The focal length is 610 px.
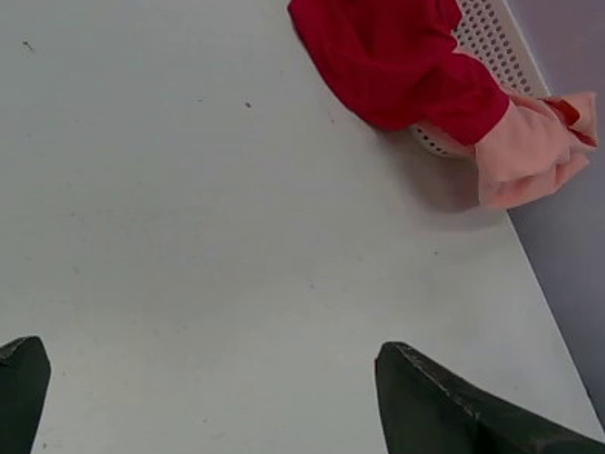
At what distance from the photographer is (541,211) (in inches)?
33.98

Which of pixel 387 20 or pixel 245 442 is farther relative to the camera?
pixel 387 20

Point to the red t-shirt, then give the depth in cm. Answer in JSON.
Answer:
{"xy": [388, 26], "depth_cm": 67.6}

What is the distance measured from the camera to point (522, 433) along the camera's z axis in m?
0.089

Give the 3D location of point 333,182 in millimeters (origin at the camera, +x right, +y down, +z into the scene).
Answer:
(29, -43, 616)

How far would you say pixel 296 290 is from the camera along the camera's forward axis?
52.4 cm

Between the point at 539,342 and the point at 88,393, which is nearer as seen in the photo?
the point at 88,393

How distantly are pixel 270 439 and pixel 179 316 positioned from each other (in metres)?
0.116

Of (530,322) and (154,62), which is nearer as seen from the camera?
(154,62)

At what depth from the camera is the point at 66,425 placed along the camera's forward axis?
0.350 metres

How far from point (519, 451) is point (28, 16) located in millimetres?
482

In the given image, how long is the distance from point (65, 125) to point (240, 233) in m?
0.163

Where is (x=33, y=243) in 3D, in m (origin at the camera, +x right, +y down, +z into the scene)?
(-0.178, 0.011, 0.383)

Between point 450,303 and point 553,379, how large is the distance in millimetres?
193

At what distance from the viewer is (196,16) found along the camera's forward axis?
1.906 feet

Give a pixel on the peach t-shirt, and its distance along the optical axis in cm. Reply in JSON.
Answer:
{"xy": [533, 148], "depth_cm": 65.4}

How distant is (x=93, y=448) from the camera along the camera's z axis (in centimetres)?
35.4

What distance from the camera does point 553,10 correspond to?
0.837 metres

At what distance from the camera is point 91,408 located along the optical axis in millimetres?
364
